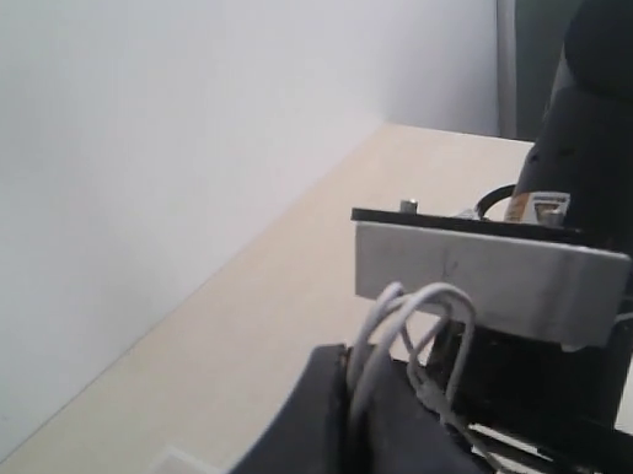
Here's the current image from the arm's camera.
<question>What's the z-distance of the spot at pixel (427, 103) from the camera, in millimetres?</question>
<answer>Its depth is about 1306 mm.</answer>
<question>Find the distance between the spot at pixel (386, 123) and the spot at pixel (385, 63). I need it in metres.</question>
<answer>They're about 0.116 m apart.</answer>
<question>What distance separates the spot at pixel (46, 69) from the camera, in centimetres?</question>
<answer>62.4 cm from the camera.</answer>
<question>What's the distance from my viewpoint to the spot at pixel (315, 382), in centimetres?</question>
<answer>9.9 cm or so.</answer>
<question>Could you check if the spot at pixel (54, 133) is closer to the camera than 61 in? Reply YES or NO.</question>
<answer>YES</answer>
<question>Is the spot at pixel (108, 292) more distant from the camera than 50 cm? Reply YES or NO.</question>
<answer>YES</answer>
